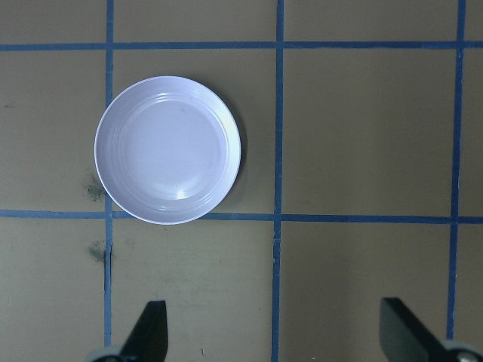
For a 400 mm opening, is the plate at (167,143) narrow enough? yes
